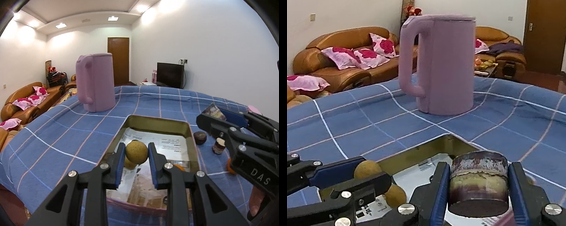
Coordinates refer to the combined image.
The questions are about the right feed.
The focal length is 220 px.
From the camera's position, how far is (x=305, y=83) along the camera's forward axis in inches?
54.52

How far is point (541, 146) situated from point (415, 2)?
469.9 cm

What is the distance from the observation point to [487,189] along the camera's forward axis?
96 mm

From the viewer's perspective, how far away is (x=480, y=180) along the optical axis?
9.9 cm

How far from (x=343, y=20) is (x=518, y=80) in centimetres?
289.0

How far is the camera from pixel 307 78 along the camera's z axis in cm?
143.4

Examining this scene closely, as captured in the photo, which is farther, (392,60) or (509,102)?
(392,60)

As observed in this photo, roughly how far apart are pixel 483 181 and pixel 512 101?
1.304ft

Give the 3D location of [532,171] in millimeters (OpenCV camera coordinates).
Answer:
(153, 89, 281)

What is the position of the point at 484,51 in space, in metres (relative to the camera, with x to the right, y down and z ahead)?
(0.920, -1.021, 3.337)

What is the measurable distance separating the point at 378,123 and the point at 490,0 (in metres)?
4.214

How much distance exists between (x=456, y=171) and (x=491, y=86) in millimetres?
444

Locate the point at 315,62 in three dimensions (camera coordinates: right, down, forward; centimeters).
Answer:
(-129.6, -56.0, 219.4)

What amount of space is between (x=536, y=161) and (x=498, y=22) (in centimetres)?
420.3

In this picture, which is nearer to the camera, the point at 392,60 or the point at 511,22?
the point at 392,60

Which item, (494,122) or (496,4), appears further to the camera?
(496,4)

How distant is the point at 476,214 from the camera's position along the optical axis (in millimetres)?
105

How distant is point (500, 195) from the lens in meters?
0.094

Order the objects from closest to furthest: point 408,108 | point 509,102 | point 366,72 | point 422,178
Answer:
point 422,178
point 509,102
point 408,108
point 366,72

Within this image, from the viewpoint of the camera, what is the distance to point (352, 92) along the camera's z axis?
1.700 feet

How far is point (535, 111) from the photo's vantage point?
407 millimetres

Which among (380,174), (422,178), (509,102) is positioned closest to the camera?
(380,174)

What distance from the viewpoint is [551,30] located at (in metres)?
3.541
